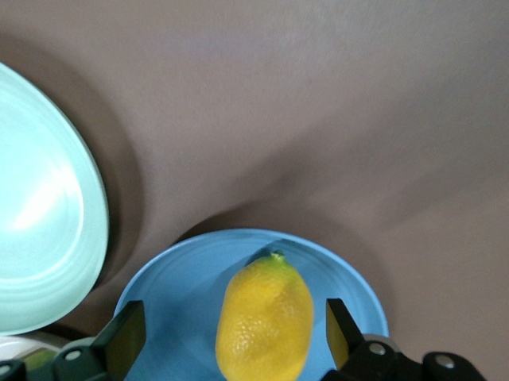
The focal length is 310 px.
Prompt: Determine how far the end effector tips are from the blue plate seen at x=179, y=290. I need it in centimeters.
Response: 8.5

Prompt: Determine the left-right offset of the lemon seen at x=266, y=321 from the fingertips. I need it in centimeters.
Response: right 1.7

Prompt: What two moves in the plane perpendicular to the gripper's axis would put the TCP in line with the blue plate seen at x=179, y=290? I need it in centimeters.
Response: left 4.7, down 2.3

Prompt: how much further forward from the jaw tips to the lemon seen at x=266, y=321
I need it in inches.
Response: 0.5

